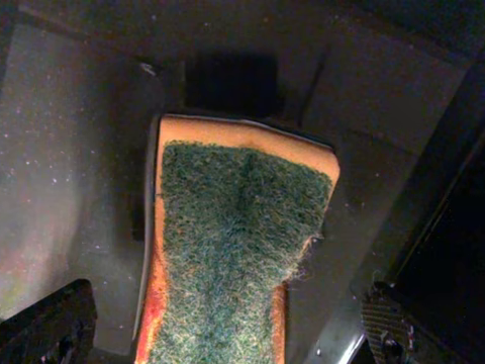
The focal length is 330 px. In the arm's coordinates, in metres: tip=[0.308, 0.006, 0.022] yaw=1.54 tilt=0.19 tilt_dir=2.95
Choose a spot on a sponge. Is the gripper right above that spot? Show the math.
Sponge: at (246, 177)
Going straight down, the gripper lands at: (224, 247)
Error right in the picture: about 0.006 m
Error up in the picture: about 0.033 m
Picture right, in the arm's axes = (cos(yaw), sin(yaw)) = (cos(1.54), sin(1.54)) = (0.031, 1.000)
Picture up, in the arm's axes = (-sin(yaw), cos(yaw)) = (-1.000, 0.031)
Move = error right * picture right + error up * picture up = 0.006 * (0.031, 1.000) + 0.033 * (-1.000, 0.031) = (-0.033, 0.007) m
New position = tip + move = (0.308, 0.006) + (-0.033, 0.007) = (0.275, 0.013) m
Length of the move = sqrt((-0.033)^2 + 0.007^2) = 0.034 m
Lined up (within 0.02 m)? 0.034 >= 0.02, so no
